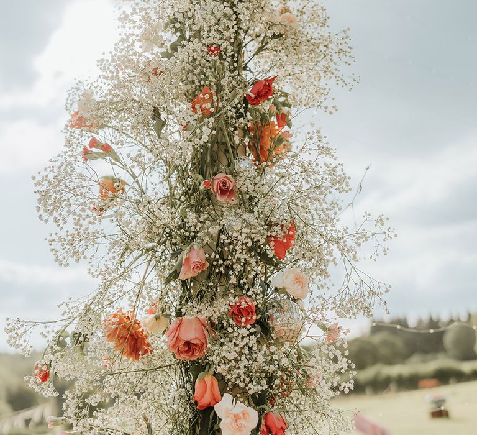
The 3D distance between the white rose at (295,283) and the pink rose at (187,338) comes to 0.2 m.
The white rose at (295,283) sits 1.3 m from the camera.
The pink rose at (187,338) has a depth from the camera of 1.2 m.
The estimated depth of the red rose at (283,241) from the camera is 1.3 m.
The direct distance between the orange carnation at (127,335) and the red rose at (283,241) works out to 0.3 m.
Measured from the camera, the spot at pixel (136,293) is 1.3 m away.
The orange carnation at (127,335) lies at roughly 1.3 m from the camera.
